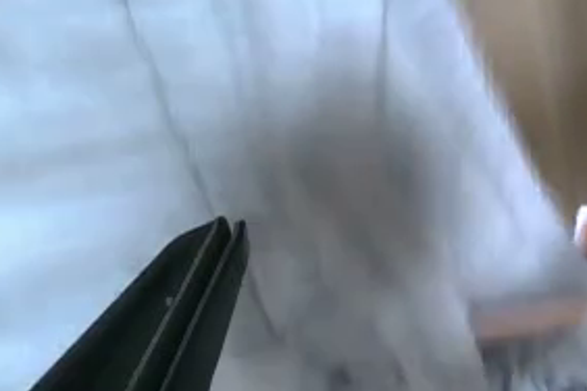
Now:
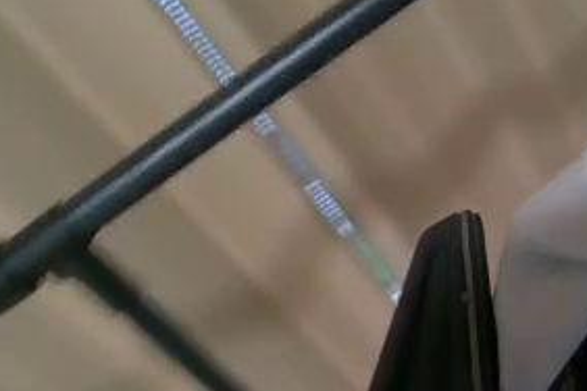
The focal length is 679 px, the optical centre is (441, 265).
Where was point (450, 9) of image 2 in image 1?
out of view
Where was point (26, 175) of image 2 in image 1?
out of view
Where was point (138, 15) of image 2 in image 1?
out of view
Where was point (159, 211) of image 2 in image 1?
out of view
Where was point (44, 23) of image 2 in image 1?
out of view
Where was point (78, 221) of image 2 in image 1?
out of view
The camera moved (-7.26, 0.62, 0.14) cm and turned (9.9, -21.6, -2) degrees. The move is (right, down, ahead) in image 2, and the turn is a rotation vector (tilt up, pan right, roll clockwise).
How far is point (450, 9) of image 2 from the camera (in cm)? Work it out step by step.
In image 1: out of view, so can't triangulate
Depth ≈ 63.6 cm
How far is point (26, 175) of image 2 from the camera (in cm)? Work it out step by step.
In image 1: out of view, so can't triangulate
Depth ≈ 59.5 cm
